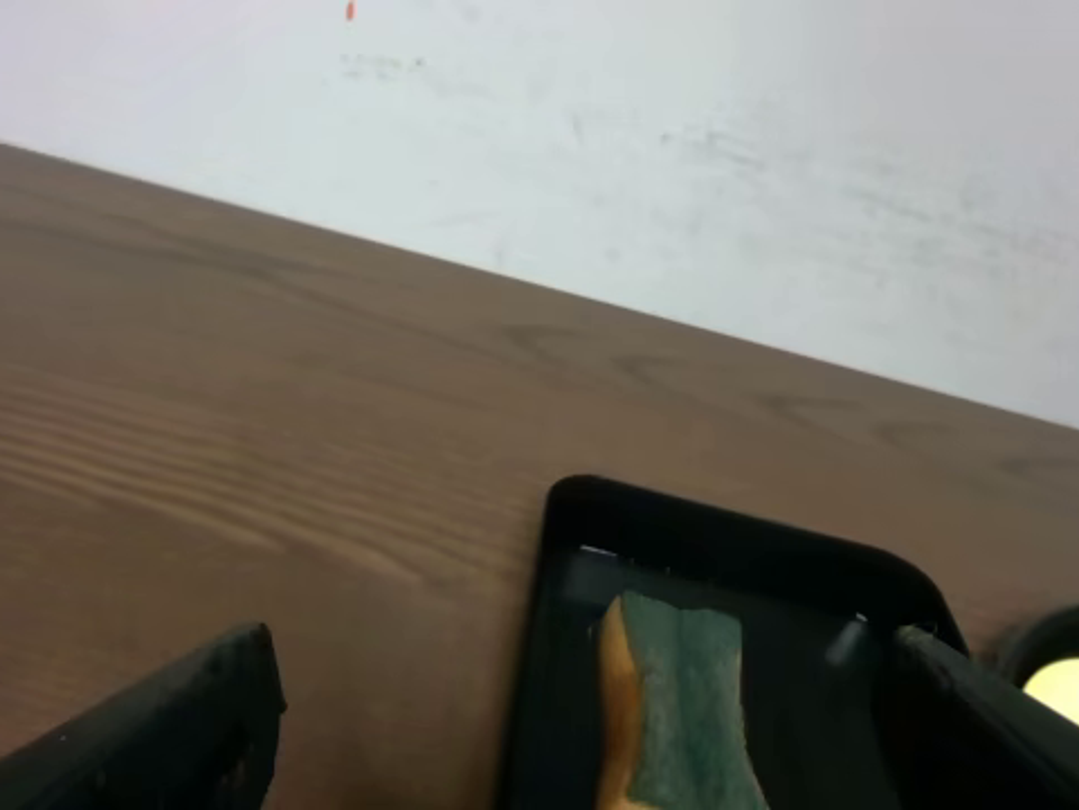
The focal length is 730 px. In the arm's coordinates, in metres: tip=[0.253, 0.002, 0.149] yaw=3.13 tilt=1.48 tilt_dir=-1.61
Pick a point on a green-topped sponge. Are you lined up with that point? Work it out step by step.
Green-topped sponge: pixel (671, 651)
Going straight down, the gripper lands: below the image
Gap right in the image ≈ 0.074 m
Gap up in the image ≈ 0.124 m
Image right, in the arm's axes = (cos(yaw), sin(yaw)) = (cos(3.13), sin(3.13)) = (-1.000, 0.012)
Image up, in the arm's axes = (-sin(yaw), cos(yaw)) = (-0.012, -1.000)
Move = gap right * image right + gap up * image up = 0.074 * (-1.000, 0.012) + 0.124 * (-0.012, -1.000) = (-0.075, -0.123) m
New position = tip + move = (0.253, 0.002) + (-0.075, -0.123) = (0.178, -0.121) m
Distance to move = sqrt((-0.075)^2 + (-0.123)^2) = 0.144 m
Lined up (within 0.02 m)? 0.144 >= 0.02, so no
